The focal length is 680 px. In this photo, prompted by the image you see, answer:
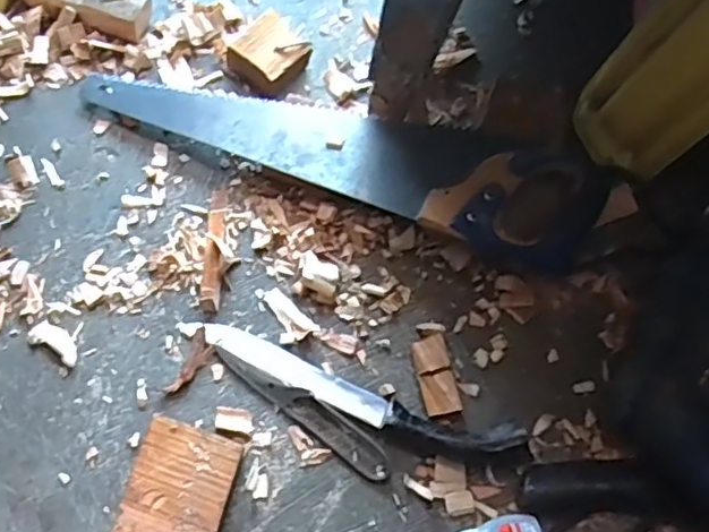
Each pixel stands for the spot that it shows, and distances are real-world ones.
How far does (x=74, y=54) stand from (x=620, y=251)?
1.844 ft

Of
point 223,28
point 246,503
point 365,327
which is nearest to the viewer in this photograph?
point 246,503

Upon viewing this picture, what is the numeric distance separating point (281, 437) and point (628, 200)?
1.233 feet

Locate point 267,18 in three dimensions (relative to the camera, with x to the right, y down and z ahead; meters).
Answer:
(-0.088, -0.247, 0.667)

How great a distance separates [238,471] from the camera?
21.58 inches

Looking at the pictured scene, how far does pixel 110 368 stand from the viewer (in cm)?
56.8

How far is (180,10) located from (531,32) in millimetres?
368

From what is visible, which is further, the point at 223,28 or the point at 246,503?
the point at 223,28

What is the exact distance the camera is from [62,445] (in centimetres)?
54.2

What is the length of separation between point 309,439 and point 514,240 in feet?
0.783

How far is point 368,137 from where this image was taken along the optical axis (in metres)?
0.633

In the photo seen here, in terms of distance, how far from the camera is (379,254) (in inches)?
24.95

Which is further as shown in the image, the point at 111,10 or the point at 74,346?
the point at 111,10

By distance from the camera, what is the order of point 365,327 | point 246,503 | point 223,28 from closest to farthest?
point 246,503
point 365,327
point 223,28

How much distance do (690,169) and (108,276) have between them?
51.3cm

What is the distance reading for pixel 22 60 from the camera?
0.644 m

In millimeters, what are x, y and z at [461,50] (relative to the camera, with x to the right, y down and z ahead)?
(106, -221, 715)

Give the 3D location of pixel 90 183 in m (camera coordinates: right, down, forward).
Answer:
(-0.254, -0.079, 0.622)

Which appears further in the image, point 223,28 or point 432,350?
point 223,28

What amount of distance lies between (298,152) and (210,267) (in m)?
0.135

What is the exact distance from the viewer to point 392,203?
0.612m

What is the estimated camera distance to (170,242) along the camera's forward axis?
0.610 meters

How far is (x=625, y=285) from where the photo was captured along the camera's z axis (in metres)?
0.650
